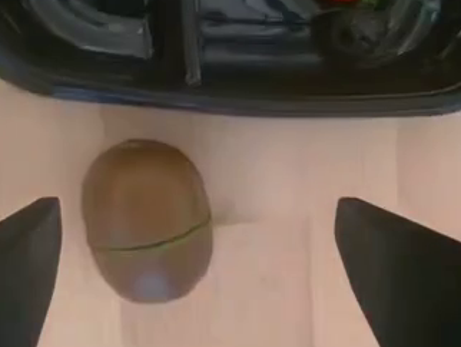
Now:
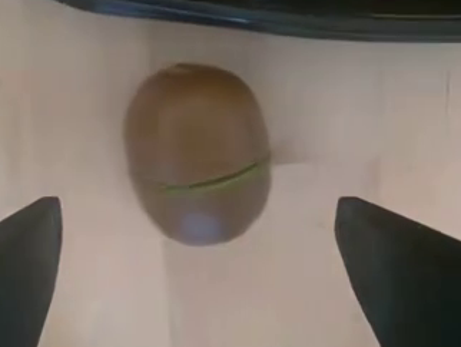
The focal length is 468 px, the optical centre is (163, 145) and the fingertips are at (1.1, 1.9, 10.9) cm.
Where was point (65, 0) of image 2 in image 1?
[27, 87]
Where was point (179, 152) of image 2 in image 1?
[132, 217]
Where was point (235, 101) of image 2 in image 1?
[180, 170]
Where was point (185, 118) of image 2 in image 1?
[136, 186]
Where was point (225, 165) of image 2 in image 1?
[174, 227]
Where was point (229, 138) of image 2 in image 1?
[175, 202]
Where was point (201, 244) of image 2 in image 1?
[153, 302]
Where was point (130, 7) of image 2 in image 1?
[85, 93]
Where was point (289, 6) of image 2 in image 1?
[221, 90]
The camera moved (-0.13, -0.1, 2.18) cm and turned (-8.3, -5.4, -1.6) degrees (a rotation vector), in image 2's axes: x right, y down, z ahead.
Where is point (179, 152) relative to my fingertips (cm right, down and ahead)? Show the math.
Match in image 1: (132, 217)
Lens distortion: small
With the camera's turn undone = (132, 217) rotated by (8.3, 5.4, 1.6) degrees = (175, 148)
Parallax in x = 175 - 179 = -4 px, too small to triangulate
Depth: about 16.1 cm
Right of the camera = (x - centre x) * depth / focal length = (179 - 163) * 16.1 / 468 = 0.6 cm
Down from the camera = (y - centre y) * depth / focal length = (152 - 145) * 16.1 / 468 = 0.2 cm
Offset = (right, down, depth) - fingertips = (0.6, 0.2, 16.1) - (1.1, 1.9, 10.9) = (-0.5, -1.7, 5.2) cm
Is that point where the fingertips would close? no
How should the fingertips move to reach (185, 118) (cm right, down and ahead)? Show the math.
Match in image 1: (136, 186)
Lens distortion: small
With the camera's turn undone = (136, 186) rotated by (8.3, 5.4, 1.6) degrees = (180, 118)
Parallax in x = 180 - 185 = -5 px, too small to triangulate
Depth: about 16.2 cm
Right of the camera = (x - centre x) * depth / focal length = (185 - 163) * 16.2 / 468 = 0.8 cm
Down from the camera = (y - centre y) * depth / focal length = (118 - 145) * 16.2 / 468 = -0.9 cm
Offset = (right, down, depth) - fingertips = (0.8, -0.9, 16.2) - (1.1, 1.9, 10.9) = (-0.3, -2.8, 5.3) cm
Is that point where the fingertips would close? no
